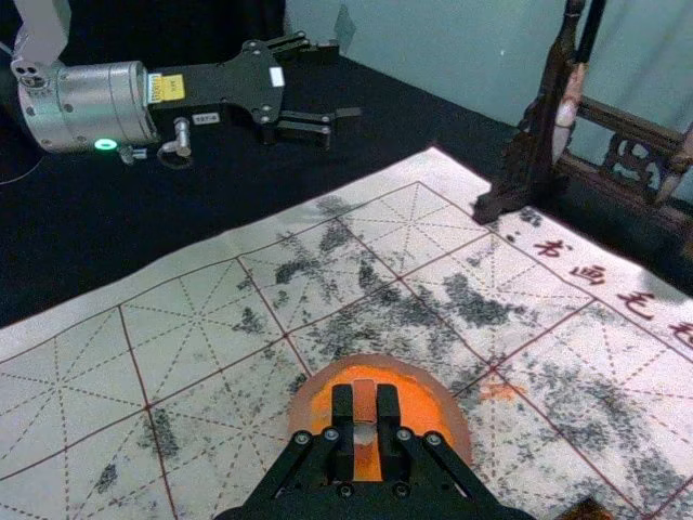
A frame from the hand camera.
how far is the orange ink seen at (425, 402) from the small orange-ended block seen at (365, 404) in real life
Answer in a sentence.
Taking depth into account, the small orange-ended block seen at (365, 404) and the orange ink seen at (425, 402) are 0.10 m apart.

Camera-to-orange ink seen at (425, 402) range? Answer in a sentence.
The distance between the lens and the orange ink seen at (425, 402) is 0.24 m.

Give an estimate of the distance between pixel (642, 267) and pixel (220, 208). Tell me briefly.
Pixel (642, 267) and pixel (220, 208) sit about 0.37 m from each other.

